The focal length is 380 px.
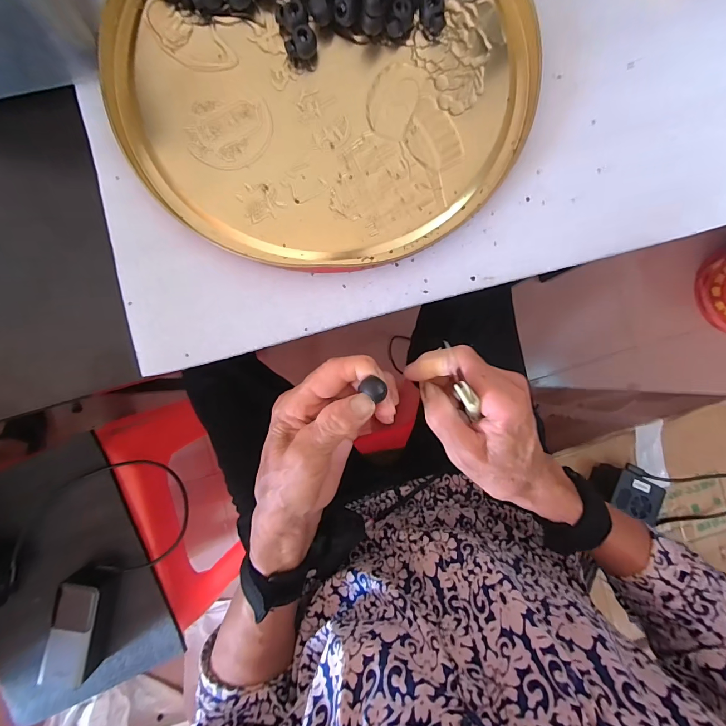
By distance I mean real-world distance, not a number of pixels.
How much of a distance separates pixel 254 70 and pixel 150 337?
0.665 feet

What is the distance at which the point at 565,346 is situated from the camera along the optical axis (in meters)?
1.153

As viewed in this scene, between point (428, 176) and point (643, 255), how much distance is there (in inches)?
43.19

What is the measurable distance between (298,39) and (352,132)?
2.79 inches

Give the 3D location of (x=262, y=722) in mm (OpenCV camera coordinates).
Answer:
(-72, 257, 268)

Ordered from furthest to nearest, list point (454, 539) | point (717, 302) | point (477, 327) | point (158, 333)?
point (717, 302) > point (477, 327) > point (454, 539) > point (158, 333)

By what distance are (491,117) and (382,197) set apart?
99 mm

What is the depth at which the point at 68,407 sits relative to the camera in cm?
91.0

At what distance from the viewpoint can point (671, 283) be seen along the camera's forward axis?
107.2 cm

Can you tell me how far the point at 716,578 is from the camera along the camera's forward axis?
10.80 inches

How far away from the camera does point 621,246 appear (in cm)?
27.4

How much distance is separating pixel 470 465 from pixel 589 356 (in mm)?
1108

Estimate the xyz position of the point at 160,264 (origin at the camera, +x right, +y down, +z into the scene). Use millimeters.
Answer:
(-139, -67, 258)

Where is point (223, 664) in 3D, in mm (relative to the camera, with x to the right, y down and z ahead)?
(-107, 232, 289)

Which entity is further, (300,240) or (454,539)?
(454,539)

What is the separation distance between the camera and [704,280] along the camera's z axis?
1053 mm

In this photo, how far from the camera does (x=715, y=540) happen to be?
1.822ft

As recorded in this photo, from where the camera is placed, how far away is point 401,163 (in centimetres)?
26.5

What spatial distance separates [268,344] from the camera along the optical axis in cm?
26.5

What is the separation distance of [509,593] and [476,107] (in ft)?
1.096

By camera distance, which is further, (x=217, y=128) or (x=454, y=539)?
(x=454, y=539)

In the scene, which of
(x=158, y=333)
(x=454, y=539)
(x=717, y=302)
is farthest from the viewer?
(x=717, y=302)
